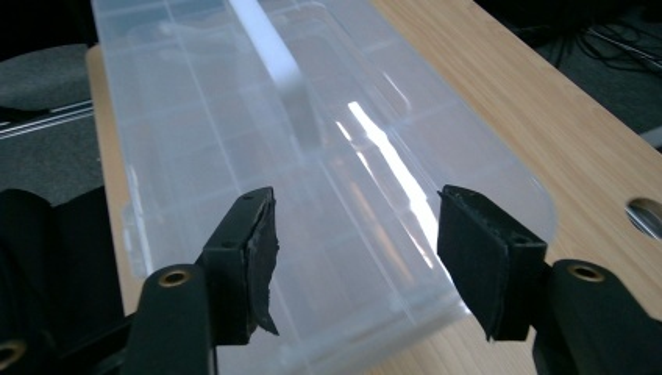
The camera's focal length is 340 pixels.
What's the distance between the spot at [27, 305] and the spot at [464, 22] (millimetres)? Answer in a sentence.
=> The spot at [27, 305] and the spot at [464, 22] are 654 mm apart.
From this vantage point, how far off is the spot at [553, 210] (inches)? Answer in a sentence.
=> The camera is separated from the spot at [553, 210] by 14.1 in.
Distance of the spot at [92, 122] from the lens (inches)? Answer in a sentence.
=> The spot at [92, 122] has a depth from the camera of 49.2 in.
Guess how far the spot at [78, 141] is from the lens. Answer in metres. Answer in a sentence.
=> Looking through the camera, the spot at [78, 141] is about 1.206 m away.
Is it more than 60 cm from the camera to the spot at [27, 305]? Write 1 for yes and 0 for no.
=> 0
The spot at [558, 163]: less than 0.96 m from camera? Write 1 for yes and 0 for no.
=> 1
